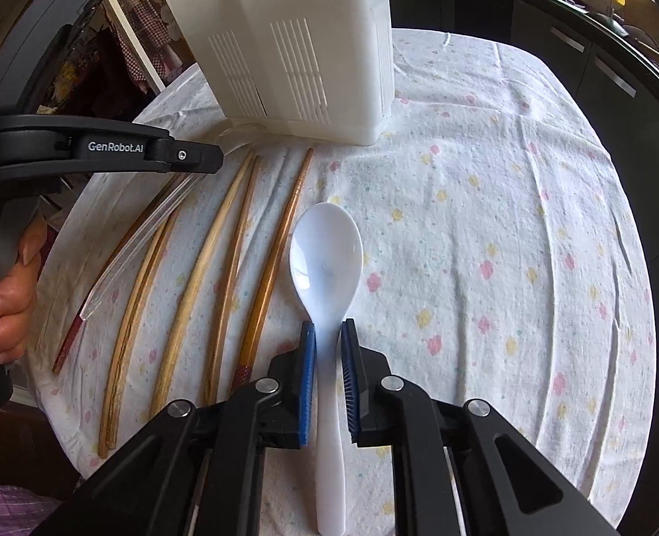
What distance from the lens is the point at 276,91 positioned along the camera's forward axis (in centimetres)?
16.0

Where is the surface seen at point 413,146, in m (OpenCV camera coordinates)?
(0.058, -0.083, 0.174)

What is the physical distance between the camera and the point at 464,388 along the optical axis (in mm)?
109

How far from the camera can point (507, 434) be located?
53mm

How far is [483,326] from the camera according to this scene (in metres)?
0.119

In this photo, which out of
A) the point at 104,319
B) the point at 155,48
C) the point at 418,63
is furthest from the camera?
the point at 155,48

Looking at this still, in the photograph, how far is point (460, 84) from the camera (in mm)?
206

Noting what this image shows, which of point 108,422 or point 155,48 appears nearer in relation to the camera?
point 108,422

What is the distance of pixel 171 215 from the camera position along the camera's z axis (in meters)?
0.188

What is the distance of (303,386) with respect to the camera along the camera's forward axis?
8.2 cm

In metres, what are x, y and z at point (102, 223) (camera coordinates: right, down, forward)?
(-0.223, -0.043, 0.209)

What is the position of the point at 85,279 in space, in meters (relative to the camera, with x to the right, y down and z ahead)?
(-0.218, 0.011, 0.183)

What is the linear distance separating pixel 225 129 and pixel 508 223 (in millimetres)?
241

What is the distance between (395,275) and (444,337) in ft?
0.129

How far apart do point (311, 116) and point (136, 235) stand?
163 mm

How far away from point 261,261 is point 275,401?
0.094 meters

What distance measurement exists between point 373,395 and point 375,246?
0.086m

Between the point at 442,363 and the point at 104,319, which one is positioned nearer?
the point at 442,363

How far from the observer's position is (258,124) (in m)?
0.199

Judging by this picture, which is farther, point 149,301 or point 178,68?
point 178,68

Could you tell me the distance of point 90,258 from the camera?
192 millimetres

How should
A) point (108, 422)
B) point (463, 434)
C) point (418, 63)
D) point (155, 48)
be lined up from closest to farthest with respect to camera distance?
point (463, 434) < point (108, 422) < point (418, 63) < point (155, 48)

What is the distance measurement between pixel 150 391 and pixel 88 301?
110 mm
